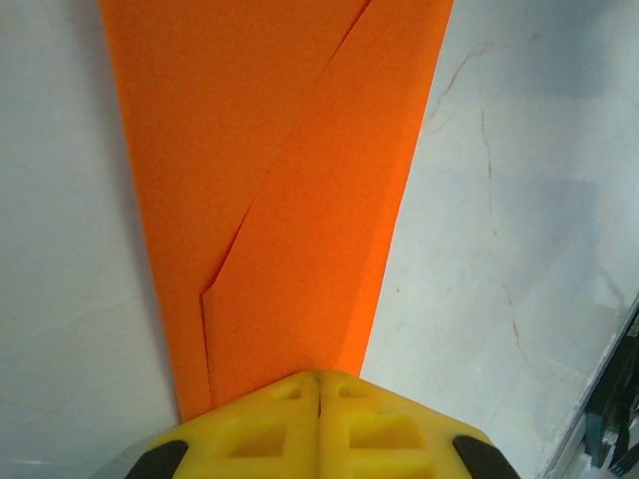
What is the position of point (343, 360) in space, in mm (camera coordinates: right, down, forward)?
(5, 27, 97)

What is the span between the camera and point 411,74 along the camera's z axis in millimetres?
94

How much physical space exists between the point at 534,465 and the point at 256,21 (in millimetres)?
261

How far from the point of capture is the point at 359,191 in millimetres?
90

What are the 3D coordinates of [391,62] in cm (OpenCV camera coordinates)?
(1.5, -3.7, 8.9)

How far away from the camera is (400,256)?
0.356 ft

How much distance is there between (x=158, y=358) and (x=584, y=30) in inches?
7.29

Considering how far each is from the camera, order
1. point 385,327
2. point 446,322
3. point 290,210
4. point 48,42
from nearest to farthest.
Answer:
point 48,42 → point 290,210 → point 385,327 → point 446,322

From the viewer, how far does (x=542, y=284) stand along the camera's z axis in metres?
0.184

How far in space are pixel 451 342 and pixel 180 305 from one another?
0.097 metres

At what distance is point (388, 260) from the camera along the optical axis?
106 millimetres

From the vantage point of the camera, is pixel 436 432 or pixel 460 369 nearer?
pixel 436 432

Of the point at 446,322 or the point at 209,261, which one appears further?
the point at 446,322

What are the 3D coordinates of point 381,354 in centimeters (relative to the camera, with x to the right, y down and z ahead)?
(1.6, 3.0, 11.2)

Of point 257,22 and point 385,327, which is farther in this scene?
point 385,327

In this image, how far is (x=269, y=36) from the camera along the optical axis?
0.069 metres

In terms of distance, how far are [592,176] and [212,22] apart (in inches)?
7.96

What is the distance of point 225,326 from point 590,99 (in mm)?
184

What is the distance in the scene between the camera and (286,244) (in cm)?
8.0

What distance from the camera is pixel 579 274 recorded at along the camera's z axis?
0.218 meters

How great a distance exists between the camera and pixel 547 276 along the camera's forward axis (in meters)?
0.186

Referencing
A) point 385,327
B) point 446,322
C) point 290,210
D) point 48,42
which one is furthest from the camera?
point 446,322

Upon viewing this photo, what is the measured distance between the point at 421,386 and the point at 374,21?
0.101m
